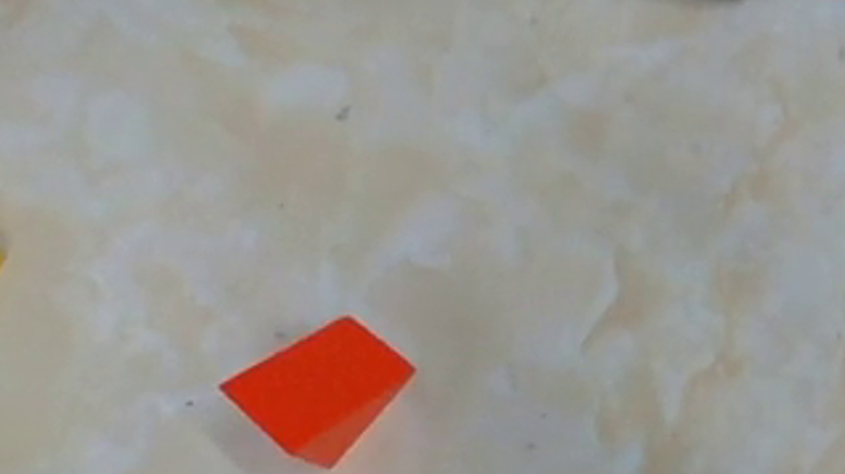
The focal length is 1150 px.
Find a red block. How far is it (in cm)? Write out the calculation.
Pixel: (321, 393)
Opposite edges: (287, 348), (366, 427)
Size in pixels = sqrt((366 - 287)**2 + (427 - 348)**2) = 112 px
Physical size ~ 2.8 cm
Distance from the camera = focal length * physical size / size in pixels = 1150 * 2.8 / 112 = 28.8 cm
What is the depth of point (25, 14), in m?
0.35
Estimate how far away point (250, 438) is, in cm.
30.6
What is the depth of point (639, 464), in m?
0.28
